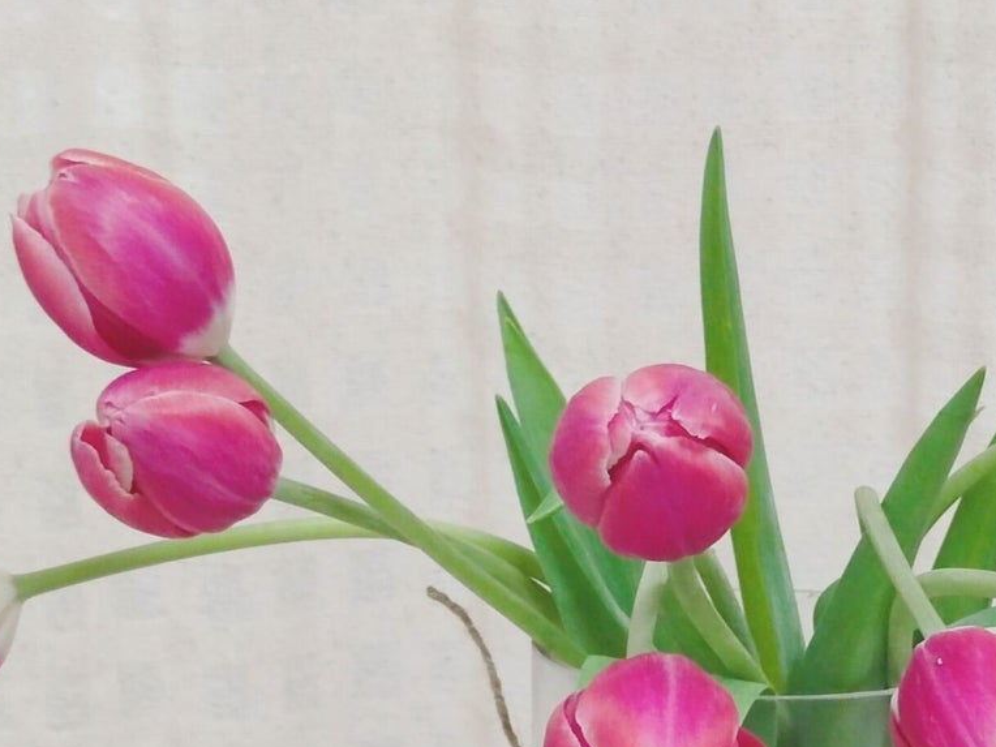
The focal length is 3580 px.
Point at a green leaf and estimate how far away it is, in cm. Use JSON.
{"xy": [743, 383], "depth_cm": 82.1}
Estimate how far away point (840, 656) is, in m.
0.798
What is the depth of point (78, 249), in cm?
70.1
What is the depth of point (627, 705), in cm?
67.8
